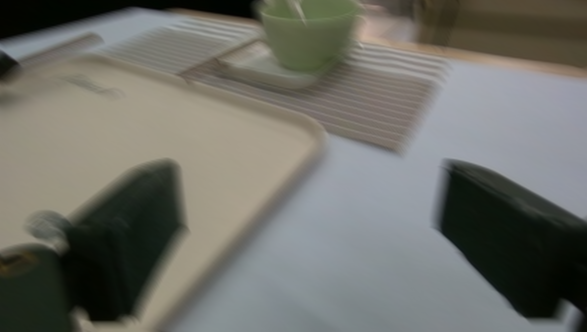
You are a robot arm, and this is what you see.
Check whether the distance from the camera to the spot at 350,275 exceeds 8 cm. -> Yes
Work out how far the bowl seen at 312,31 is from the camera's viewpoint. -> 30.5 cm
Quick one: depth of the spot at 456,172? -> 9.0 cm
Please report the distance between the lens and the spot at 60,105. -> 31.3 cm
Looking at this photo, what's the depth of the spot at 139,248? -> 7.0 cm
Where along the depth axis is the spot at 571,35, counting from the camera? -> 111.5 cm
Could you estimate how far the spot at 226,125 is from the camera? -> 27.7 cm
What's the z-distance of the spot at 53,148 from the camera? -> 25.6 cm
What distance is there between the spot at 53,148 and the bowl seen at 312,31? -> 26.2 cm
